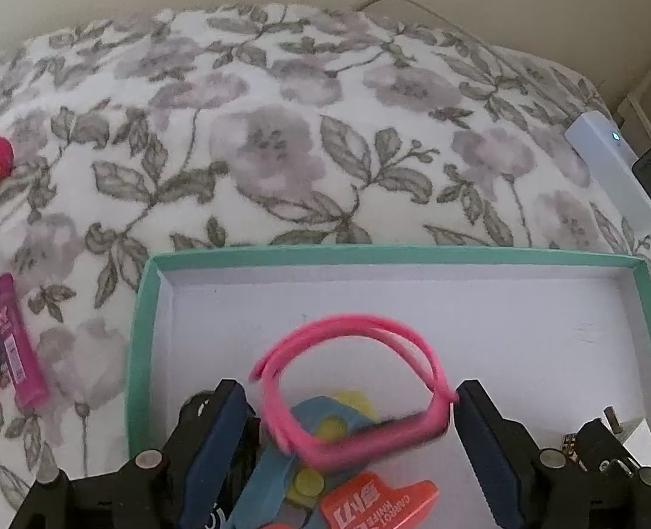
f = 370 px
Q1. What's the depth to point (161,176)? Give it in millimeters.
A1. 204

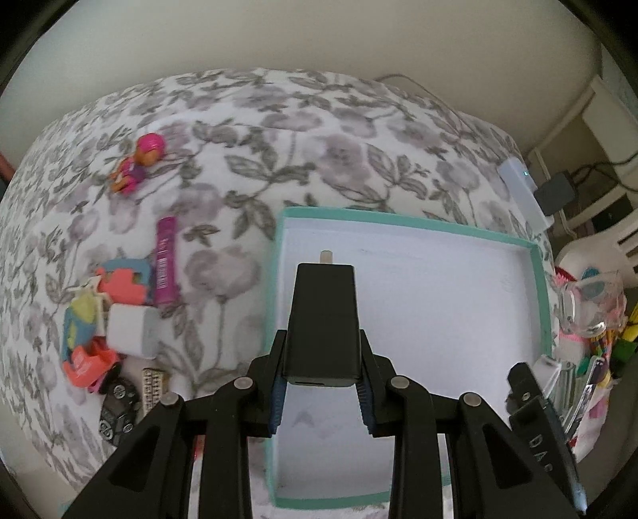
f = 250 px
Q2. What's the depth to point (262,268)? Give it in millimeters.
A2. 201

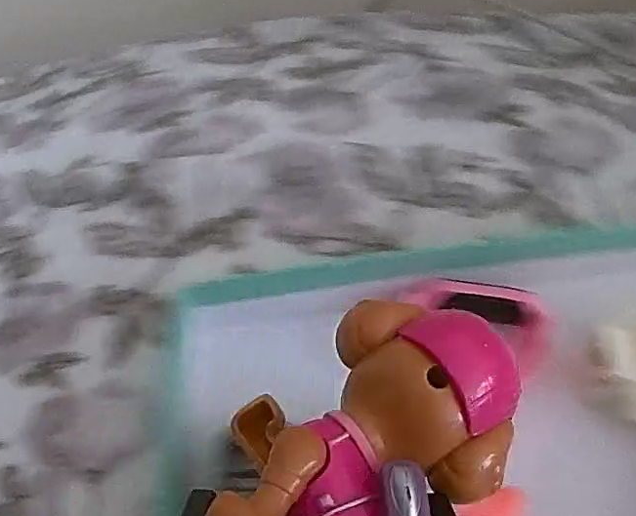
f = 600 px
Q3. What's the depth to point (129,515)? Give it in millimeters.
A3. 215

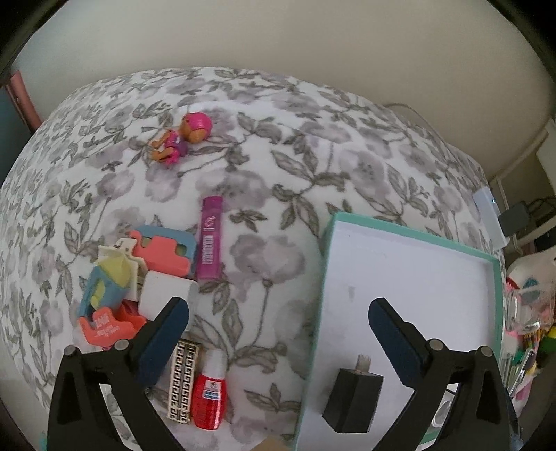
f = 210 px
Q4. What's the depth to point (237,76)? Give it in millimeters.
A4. 314

